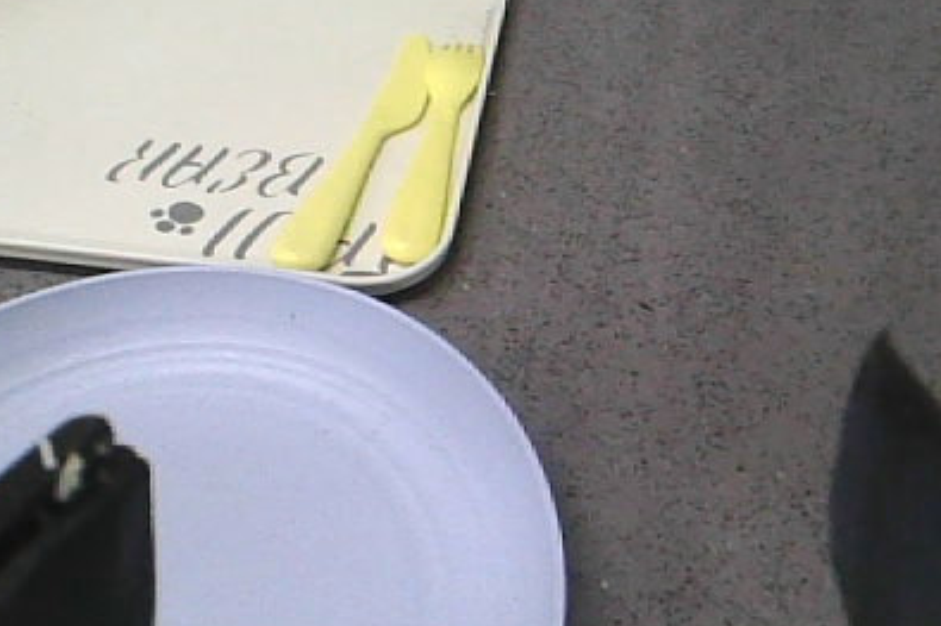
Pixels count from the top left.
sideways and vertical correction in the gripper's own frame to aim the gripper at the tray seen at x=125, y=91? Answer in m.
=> Left: 0.154 m, down: 0.079 m
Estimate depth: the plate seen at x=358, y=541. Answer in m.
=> 0.342 m
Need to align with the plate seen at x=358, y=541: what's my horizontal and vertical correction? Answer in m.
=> Left: 0.034 m, down: 0.150 m
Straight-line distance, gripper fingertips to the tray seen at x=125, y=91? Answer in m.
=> 0.436 m
